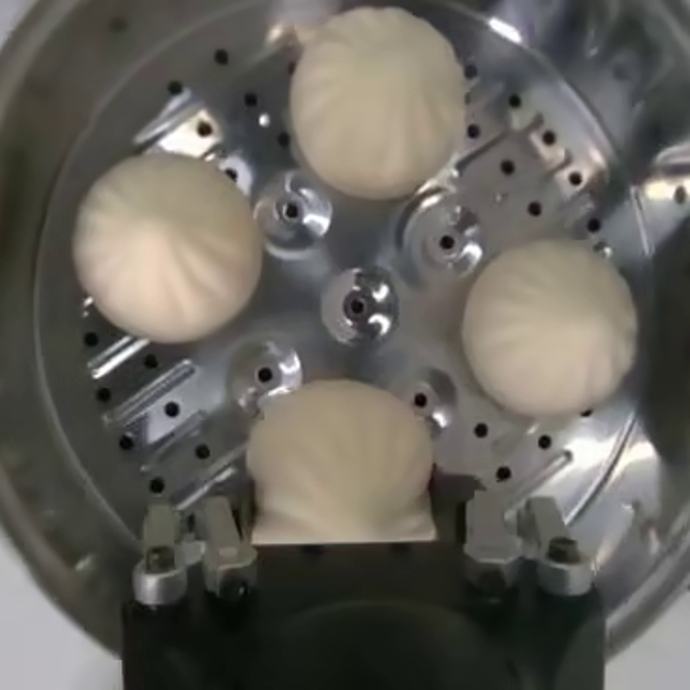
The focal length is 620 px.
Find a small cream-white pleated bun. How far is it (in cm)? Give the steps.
Pixel: (167, 235)
Edge pixels: (167, 154), (167, 342)
Apparent size = 342 - 154 = 188 px
True size ~ 7.4 cm
Depth = focal length * true size / apparent size = 620 * 7.4 / 188 = 24.4 cm
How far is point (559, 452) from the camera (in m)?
0.287
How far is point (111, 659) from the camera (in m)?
0.422
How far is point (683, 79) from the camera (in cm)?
23.1
